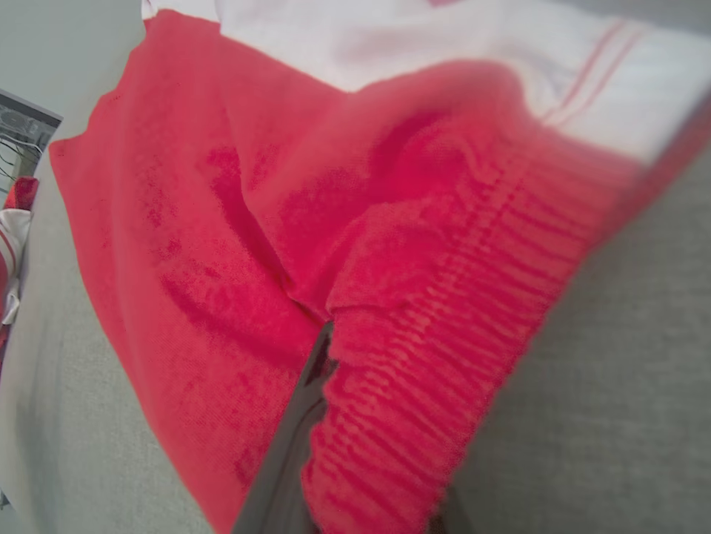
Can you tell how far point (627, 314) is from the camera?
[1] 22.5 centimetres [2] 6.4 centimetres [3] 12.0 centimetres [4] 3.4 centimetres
2
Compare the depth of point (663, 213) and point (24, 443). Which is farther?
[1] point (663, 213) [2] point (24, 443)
2
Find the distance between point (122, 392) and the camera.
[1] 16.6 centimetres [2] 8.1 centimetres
1
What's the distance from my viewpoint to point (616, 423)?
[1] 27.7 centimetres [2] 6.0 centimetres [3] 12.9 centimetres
2
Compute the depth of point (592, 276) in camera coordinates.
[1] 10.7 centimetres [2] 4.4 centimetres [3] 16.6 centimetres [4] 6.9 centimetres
4
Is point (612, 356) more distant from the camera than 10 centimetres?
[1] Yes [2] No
2
